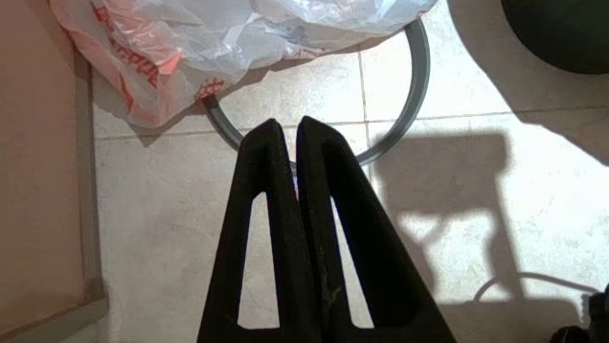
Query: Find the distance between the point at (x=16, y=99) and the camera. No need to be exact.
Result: Approx. 47 centimeters.
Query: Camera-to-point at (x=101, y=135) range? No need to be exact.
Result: Approx. 68 centimeters.
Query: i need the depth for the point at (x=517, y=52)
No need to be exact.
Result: Approx. 73 centimeters.
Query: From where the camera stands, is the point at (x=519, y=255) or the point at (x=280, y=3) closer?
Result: The point at (x=280, y=3).
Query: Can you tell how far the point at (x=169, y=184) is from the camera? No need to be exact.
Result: Approx. 67 centimeters.
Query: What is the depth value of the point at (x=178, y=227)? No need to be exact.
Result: Approx. 67 centimeters.
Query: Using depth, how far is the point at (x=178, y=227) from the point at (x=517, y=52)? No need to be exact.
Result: Approx. 42 centimeters.
